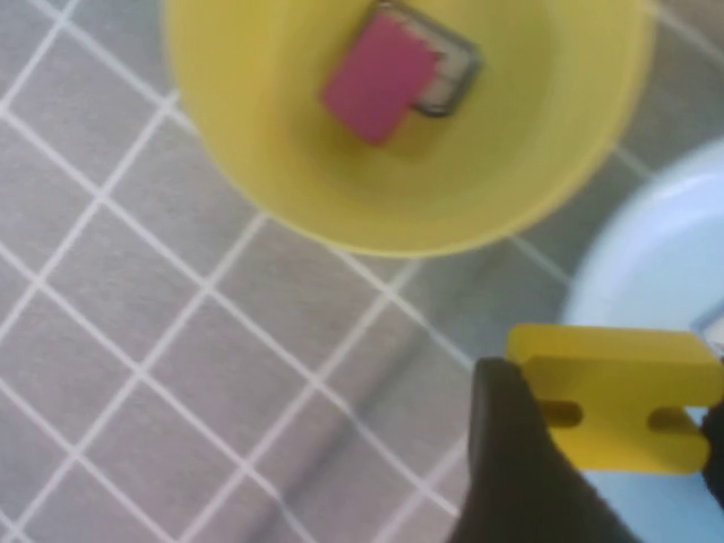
The grey checked cloth located at (171, 341) closer than the light-blue bowl located at (656, 250)? True or false? -> False.
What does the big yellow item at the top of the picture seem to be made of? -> Plastic
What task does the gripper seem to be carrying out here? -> Placing blocks into bowls
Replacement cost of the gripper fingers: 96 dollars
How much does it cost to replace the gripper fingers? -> Replacing the gripper fingers costs 96 dollars.
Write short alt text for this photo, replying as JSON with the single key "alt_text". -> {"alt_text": "A black gripper holds a yellow block above a grey surface with a pale grid, near a yellow bowl and a pale blue bowl."}
